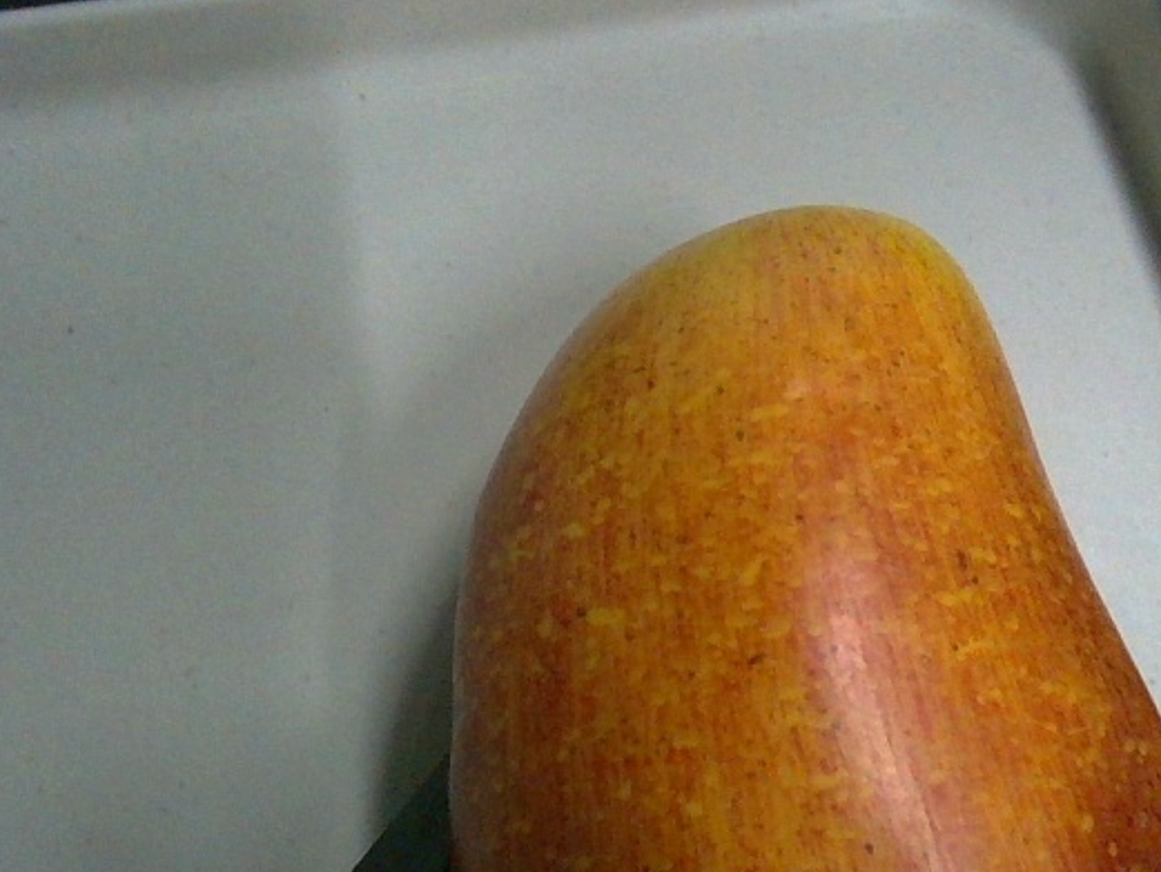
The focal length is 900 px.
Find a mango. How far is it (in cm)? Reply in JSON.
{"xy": [805, 645], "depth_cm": 5.8}
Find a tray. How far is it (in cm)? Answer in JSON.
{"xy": [203, 308], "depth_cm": 12.0}
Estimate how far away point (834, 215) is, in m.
0.080
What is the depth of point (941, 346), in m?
0.071
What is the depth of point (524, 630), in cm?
6.4
